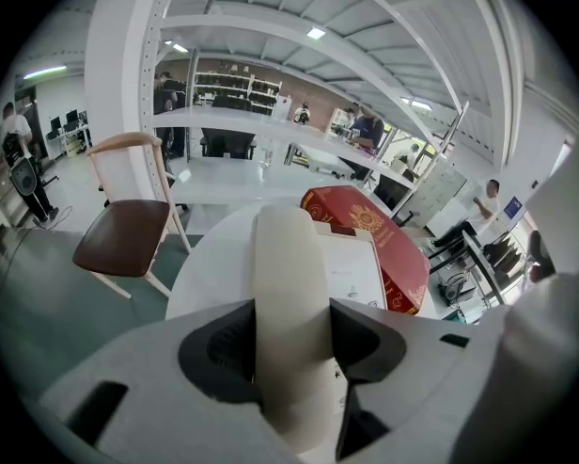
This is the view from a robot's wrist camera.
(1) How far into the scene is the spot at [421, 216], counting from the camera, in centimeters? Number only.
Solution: 287.1
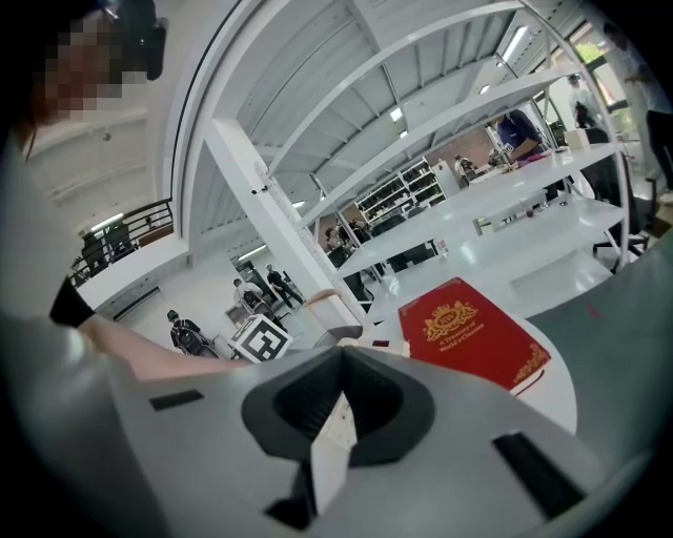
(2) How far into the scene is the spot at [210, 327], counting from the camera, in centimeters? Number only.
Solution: 287.1
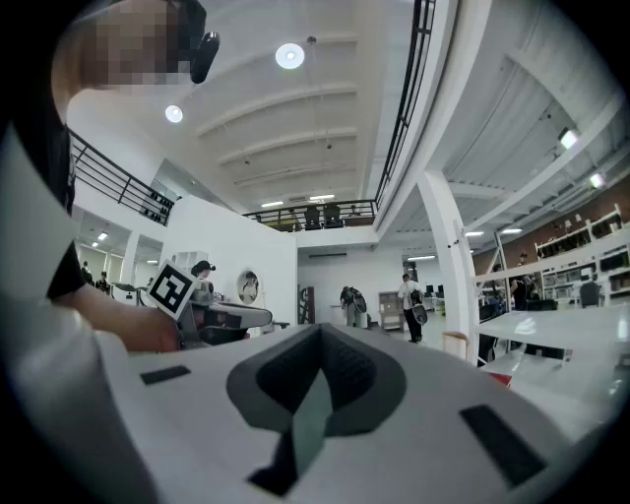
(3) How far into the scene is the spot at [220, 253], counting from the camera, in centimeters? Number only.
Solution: 250.1
